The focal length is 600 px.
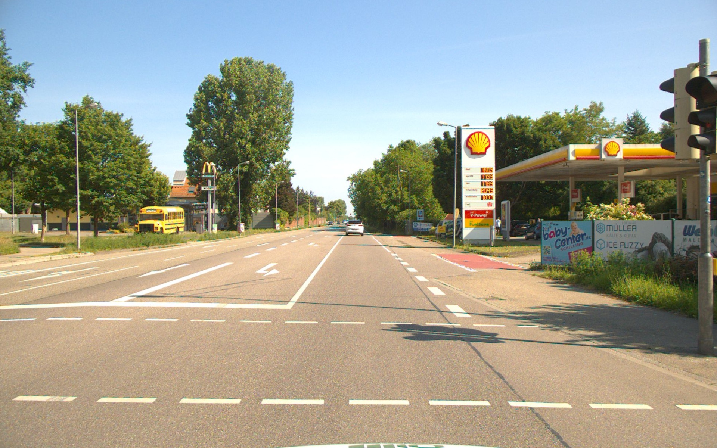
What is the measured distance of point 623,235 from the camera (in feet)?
59.9

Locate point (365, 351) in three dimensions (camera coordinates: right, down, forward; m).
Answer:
(0.01, 1.46, 7.02)

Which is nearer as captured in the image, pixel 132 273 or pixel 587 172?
pixel 132 273

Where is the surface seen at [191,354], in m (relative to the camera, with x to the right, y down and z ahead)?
(-1.95, 1.45, 6.83)

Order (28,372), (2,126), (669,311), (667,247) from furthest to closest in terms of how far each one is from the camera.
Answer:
1. (2,126)
2. (667,247)
3. (669,311)
4. (28,372)

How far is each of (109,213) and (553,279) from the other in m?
34.1

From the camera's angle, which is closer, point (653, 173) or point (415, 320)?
point (415, 320)

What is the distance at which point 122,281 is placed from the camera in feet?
50.0

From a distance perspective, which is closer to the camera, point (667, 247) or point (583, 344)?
point (583, 344)

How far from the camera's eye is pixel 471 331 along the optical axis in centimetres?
857

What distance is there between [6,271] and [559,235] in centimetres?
1928

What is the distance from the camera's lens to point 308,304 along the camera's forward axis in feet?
36.0

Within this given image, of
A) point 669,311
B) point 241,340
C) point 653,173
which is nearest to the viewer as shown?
point 241,340

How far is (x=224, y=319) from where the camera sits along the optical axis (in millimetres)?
9179

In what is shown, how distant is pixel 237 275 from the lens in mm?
16308

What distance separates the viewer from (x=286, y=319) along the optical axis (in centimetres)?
923

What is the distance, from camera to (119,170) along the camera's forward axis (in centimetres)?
4077

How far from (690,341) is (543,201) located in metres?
63.2

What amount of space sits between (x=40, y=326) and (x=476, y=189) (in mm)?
31088

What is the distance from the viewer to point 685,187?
4908cm

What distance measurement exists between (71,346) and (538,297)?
8.82 m

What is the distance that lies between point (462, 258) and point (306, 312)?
16682mm

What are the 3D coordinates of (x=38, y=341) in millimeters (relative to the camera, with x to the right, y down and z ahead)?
(-4016, 1415, 7421)
